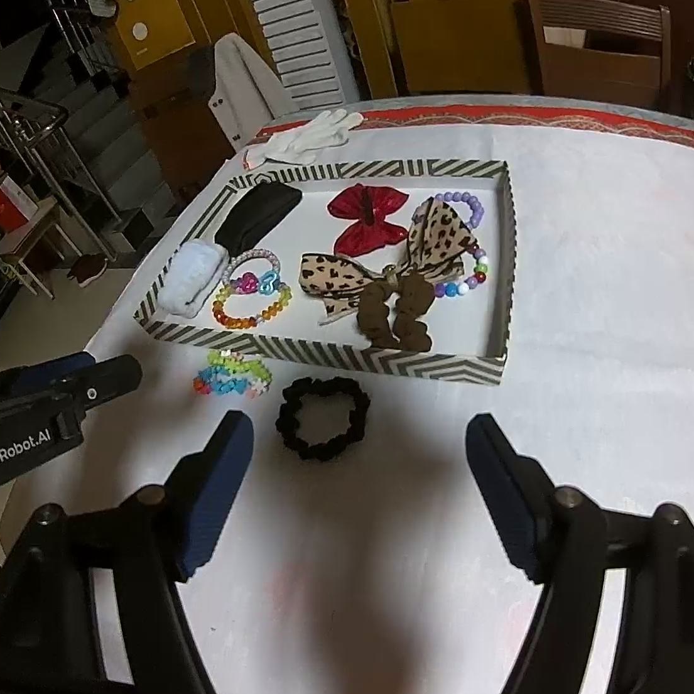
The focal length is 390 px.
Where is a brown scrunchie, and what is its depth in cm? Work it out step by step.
Pixel: (416, 292)
Endpoints: (358, 308), (425, 312)
Size in pixels = √((425 − 358)² + (312 − 308)²) = 67 px
Actual size ≈ 5.0 cm
Distance from the camera = focal length × actual size / size in pixels = 390 × 5.0 / 67 = 29.1 cm
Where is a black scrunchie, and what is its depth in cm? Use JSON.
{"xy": [287, 422], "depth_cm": 25.9}
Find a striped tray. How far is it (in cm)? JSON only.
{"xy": [329, 355], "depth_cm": 26.4}
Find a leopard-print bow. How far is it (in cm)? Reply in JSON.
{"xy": [437, 241], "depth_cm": 28.3}
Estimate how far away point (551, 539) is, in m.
0.064
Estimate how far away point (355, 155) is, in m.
0.478
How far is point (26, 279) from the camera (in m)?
2.069
